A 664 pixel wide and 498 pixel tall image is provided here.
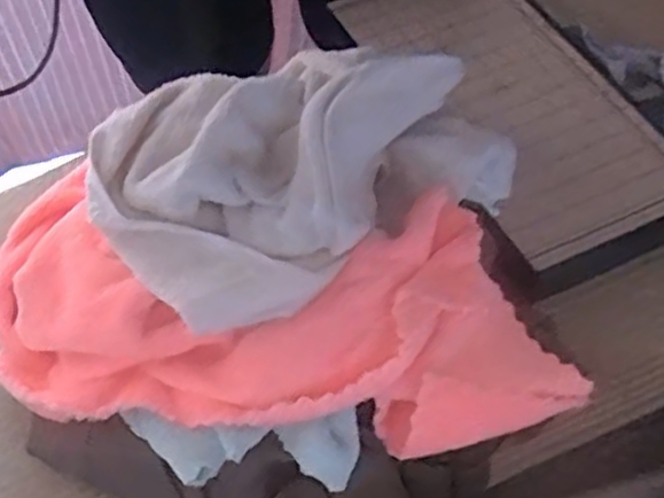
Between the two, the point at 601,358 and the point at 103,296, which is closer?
the point at 103,296

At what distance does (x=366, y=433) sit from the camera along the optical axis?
422mm

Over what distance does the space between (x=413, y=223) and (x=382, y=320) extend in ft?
0.21

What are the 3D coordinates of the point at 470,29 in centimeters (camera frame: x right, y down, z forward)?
(10.0, -16.0, 58.4)

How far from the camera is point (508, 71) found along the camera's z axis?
560mm

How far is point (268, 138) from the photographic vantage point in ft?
1.42

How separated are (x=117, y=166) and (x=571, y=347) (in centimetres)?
29.3

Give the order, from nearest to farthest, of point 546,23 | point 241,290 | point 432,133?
point 241,290, point 432,133, point 546,23

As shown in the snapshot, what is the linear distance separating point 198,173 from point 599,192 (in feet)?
0.86

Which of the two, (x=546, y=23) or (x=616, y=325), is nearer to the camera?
(x=616, y=325)

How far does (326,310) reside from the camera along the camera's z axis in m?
0.40

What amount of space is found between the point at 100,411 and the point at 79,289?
64 millimetres

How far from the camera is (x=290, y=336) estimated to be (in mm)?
396

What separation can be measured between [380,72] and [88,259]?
0.18 m

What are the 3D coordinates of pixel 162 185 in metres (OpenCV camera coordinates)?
(-0.087, -0.033, 0.389)

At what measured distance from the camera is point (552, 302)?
1.643ft

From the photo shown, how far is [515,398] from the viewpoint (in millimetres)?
411

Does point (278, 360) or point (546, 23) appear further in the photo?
point (546, 23)

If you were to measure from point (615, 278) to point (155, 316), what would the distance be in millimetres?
299

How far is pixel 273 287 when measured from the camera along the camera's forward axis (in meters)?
0.39

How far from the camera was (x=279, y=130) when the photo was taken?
439 millimetres

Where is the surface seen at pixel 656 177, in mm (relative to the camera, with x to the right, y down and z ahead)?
(203, -45, 511)

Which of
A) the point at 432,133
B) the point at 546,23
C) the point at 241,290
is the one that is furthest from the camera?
the point at 546,23
